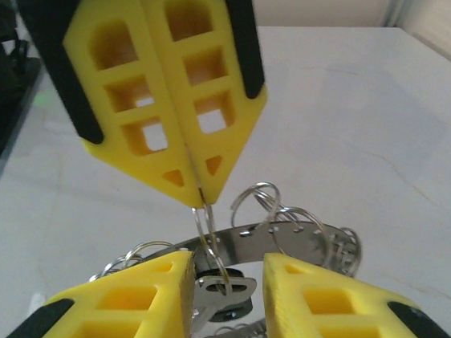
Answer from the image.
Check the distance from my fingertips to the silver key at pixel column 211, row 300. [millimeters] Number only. 31
